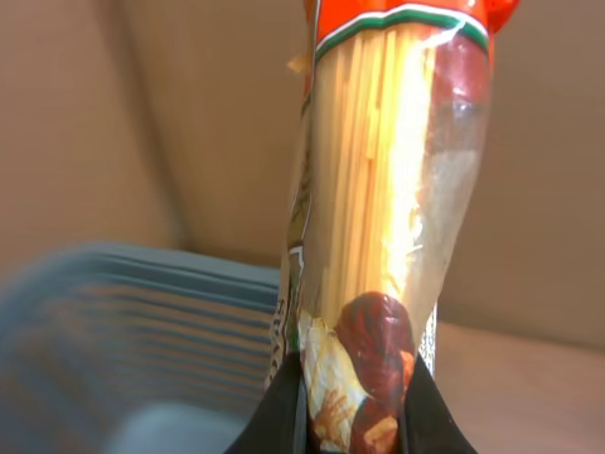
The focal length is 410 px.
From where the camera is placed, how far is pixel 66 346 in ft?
1.33

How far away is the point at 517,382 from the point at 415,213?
0.62m

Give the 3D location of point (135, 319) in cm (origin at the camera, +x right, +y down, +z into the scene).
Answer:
(-16.9, 9.5, 43.4)

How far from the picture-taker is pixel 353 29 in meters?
0.07

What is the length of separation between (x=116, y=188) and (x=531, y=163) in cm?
54.8

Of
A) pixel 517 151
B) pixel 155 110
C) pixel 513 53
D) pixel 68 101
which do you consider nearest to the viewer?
pixel 513 53

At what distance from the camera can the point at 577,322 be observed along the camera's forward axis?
54.7 cm

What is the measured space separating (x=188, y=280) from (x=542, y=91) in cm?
39.5

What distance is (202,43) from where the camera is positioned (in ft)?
1.59

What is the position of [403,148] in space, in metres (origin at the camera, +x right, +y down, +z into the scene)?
(0.017, -0.013, 0.068)

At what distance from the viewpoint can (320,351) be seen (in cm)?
6.9

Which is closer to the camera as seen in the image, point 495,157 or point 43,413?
point 43,413

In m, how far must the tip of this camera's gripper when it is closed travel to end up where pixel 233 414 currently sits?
0.44

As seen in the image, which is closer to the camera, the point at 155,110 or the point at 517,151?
the point at 517,151

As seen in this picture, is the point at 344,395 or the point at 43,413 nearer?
the point at 344,395

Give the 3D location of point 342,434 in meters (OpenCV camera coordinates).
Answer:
(0.006, 0.031, 0.061)

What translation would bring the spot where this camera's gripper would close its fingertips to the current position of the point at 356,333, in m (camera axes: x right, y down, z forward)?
(0.000, -0.017, -0.028)

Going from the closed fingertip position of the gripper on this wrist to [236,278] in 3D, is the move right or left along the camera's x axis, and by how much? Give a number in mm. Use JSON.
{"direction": "left", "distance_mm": 65}

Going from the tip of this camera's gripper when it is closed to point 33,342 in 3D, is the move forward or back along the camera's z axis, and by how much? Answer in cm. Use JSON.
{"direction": "forward", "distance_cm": 28.3}

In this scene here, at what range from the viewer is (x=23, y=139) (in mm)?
501

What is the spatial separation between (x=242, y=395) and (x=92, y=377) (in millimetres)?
153

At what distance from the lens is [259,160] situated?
0.56m

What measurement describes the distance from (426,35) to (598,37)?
1.304ft

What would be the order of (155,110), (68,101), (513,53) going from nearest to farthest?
(513,53), (68,101), (155,110)

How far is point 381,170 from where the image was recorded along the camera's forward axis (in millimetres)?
68

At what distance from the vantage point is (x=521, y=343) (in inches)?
24.12

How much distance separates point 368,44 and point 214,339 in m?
0.39
